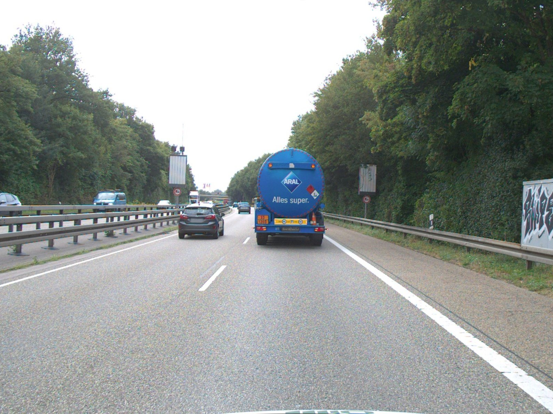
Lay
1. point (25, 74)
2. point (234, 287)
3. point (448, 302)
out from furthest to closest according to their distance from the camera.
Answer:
1. point (25, 74)
2. point (234, 287)
3. point (448, 302)

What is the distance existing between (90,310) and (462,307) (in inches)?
216

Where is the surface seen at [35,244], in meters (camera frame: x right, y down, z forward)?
(-7.37, 1.09, 17.41)

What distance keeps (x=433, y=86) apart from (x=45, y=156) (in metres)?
45.2

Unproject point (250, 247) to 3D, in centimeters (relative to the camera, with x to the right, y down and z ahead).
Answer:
(-93, 136, 1986)

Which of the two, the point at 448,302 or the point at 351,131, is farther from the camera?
the point at 351,131

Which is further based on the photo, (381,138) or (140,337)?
(381,138)

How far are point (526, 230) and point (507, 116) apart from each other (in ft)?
10.8

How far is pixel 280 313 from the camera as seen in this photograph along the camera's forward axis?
7.91 metres

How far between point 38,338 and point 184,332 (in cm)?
160

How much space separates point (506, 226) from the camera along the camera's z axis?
1712 centimetres

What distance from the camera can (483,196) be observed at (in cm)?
1934

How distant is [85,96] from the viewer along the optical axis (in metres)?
64.1

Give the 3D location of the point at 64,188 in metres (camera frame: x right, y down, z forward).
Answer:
(-24.67, -2.08, 66.02)

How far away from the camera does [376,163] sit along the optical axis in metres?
39.9

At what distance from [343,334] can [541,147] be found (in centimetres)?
1265

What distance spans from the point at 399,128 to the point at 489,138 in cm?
770

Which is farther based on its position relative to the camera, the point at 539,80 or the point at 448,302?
the point at 539,80

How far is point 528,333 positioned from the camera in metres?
6.74

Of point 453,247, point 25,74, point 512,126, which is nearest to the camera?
point 512,126

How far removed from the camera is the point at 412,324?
7.23 metres

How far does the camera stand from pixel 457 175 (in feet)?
77.4

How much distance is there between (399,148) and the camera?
30.1m
